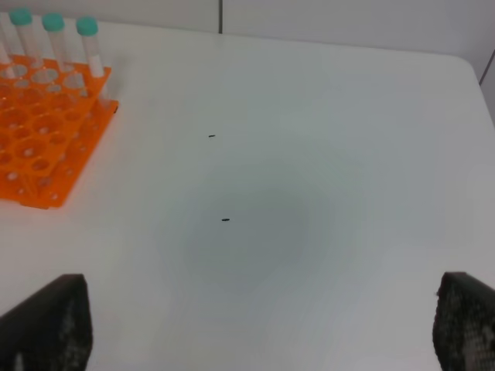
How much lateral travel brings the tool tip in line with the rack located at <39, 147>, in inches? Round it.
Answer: From here, 7 inches left.
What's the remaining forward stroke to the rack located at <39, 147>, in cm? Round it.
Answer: Around 33 centimeters to go.
